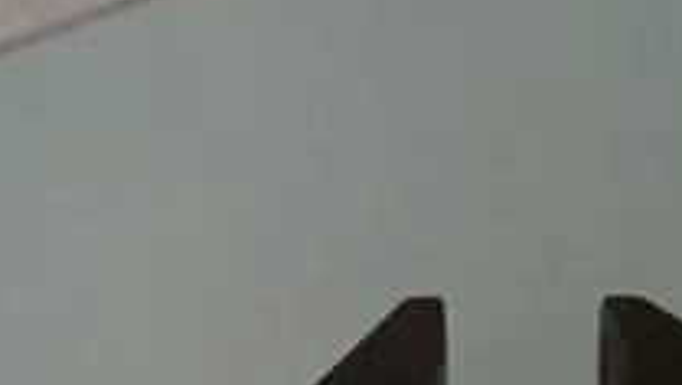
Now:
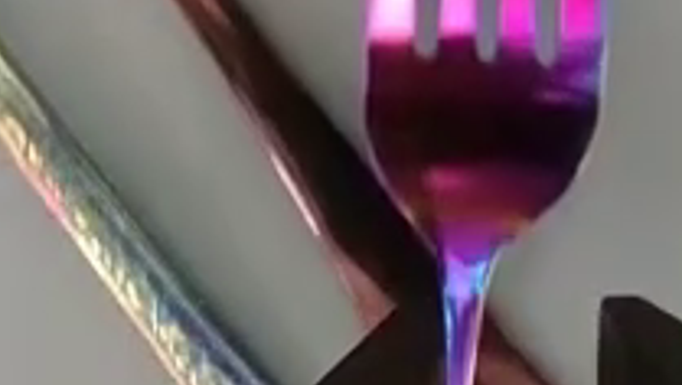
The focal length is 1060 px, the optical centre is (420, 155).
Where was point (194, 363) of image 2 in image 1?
out of view
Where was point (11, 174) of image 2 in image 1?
out of view
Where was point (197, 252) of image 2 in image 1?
out of view
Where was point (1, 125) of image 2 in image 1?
out of view
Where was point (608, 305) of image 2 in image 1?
on the gripper
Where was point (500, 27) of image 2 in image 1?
out of view
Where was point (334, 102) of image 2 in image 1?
out of view
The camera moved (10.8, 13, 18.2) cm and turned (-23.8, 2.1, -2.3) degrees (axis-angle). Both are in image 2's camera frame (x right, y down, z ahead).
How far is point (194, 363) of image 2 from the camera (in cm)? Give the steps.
Same point in image 1: out of view, so can't triangulate
Depth by eye ≈ 12.8 cm
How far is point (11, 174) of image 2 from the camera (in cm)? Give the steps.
Same point in image 1: out of view, so can't triangulate
Depth by eye ≈ 12.4 cm
